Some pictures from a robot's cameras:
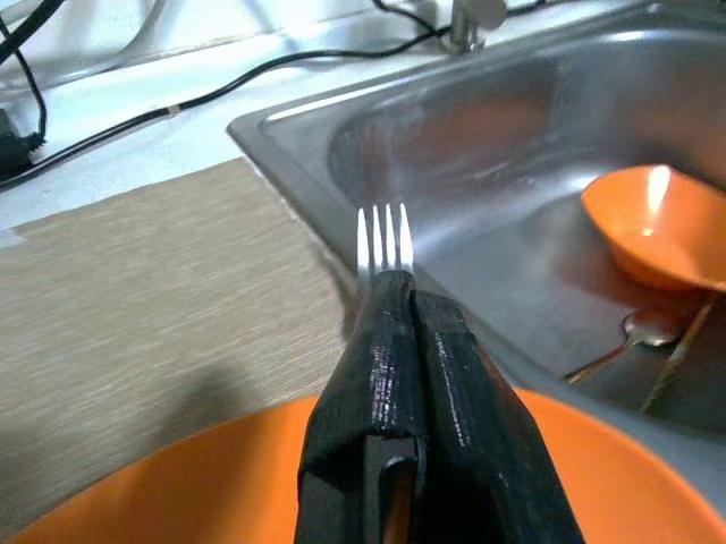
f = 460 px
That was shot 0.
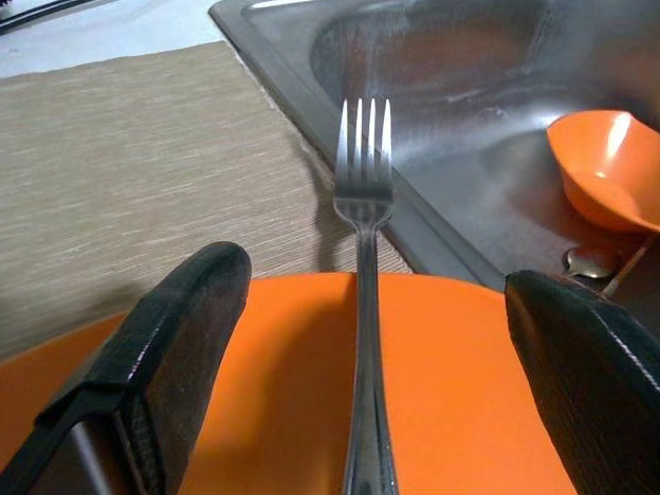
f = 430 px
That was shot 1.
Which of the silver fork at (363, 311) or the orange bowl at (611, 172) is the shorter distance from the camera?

silver fork

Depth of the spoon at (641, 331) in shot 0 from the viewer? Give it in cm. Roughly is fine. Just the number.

41

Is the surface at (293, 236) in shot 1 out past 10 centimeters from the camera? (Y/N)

Y.

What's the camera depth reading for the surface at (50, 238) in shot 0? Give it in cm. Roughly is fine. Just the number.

27

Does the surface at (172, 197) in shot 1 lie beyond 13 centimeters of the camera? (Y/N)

Y.

